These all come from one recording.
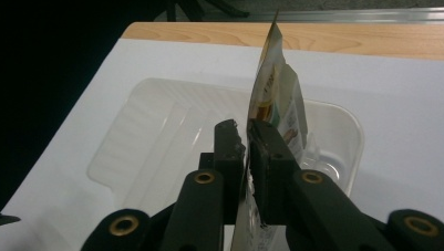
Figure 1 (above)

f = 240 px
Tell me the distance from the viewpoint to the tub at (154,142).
The distance from the camera to the tub at (154,142) is 11.7 inches.
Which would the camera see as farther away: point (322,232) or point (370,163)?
Seen from the camera, of point (322,232) and point (370,163) the further one is point (370,163).
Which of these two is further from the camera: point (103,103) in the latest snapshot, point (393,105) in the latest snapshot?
Checking point (103,103) in the latest snapshot against point (393,105) in the latest snapshot, the farther from the camera turns out to be point (103,103) in the latest snapshot.
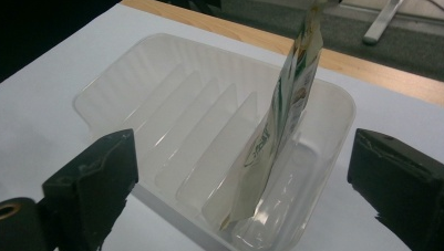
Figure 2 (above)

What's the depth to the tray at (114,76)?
By my estimate, the tray at (114,76) is 10.2 inches from the camera.
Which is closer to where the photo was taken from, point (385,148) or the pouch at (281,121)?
Out of point (385,148) and the pouch at (281,121), closest to the camera is point (385,148).
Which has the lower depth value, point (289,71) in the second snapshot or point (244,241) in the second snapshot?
Measured from the camera, the closer of point (289,71) in the second snapshot and point (244,241) in the second snapshot is point (289,71) in the second snapshot.
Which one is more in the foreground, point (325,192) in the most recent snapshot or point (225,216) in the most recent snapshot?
For point (325,192) in the most recent snapshot versus point (225,216) in the most recent snapshot, closer to the camera is point (225,216) in the most recent snapshot.
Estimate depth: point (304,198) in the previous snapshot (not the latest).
The distance from the camera to point (304,198) in the previous snapshot (not the latest) is 2.4 inches.
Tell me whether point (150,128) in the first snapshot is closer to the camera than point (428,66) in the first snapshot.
no
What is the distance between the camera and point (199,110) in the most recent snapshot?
The range from the camera to point (199,110) in the most recent snapshot is 10.0 inches.
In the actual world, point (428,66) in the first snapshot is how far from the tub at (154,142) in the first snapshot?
Measured in 3D, the distance from point (428,66) in the first snapshot to the tub at (154,142) in the first snapshot is 11.7 inches.
